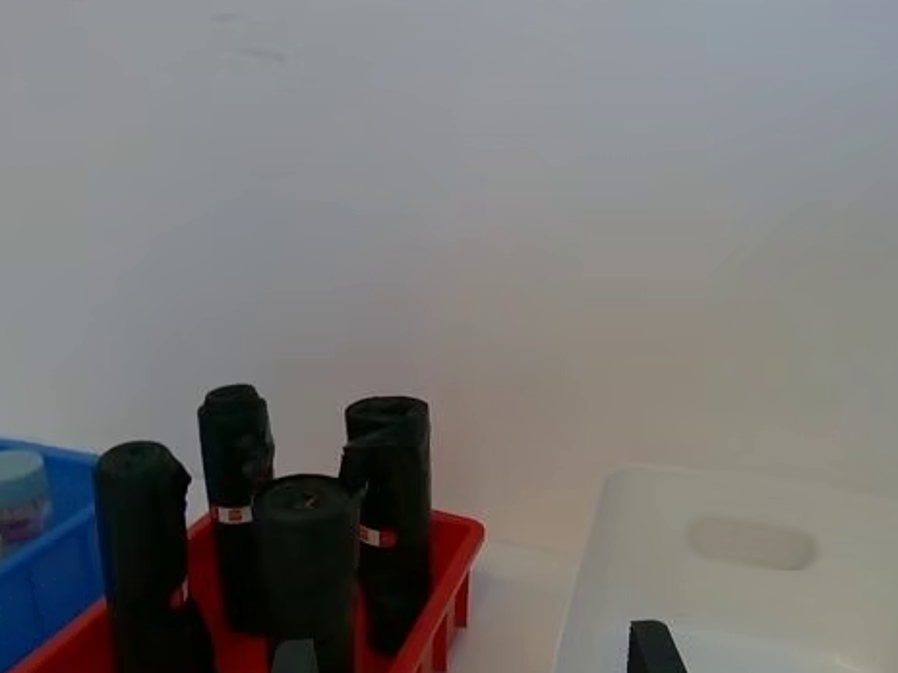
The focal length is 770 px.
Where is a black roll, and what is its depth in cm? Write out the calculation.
Location: (306, 511)
Edges: (268, 631), (353, 631)
Size in pixels = 353 - 268 = 85 px
Real size ≈ 3.8 cm
Depth = focal length × real size / size in pixels = 770 × 3.8 / 85 = 34.4 cm
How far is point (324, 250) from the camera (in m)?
0.571
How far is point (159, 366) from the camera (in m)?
0.659
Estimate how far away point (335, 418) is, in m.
0.623
